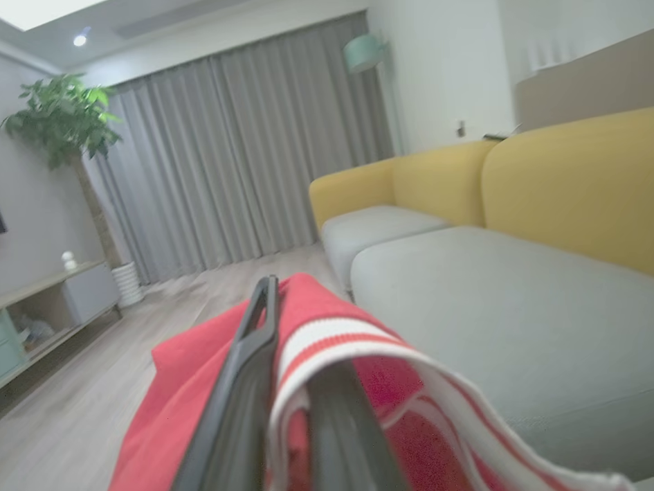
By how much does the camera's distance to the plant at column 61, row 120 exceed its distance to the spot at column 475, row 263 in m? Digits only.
1.29
